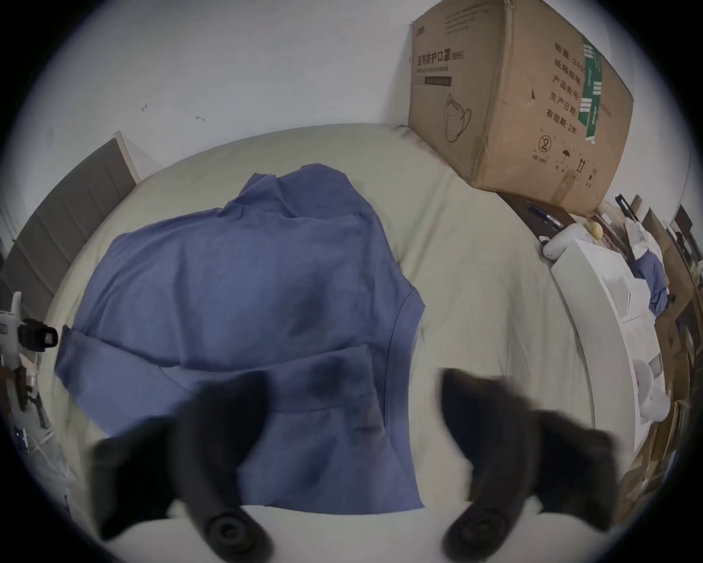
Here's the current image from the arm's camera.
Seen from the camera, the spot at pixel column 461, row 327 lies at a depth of 16.9 centimetres.
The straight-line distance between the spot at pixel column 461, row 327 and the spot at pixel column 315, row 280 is 14.3 centimetres.
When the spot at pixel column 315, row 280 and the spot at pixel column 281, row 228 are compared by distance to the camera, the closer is the spot at pixel column 315, row 280.
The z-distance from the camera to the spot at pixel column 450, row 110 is 36.2 centimetres.
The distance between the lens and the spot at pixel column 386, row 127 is 65.9 centimetres.
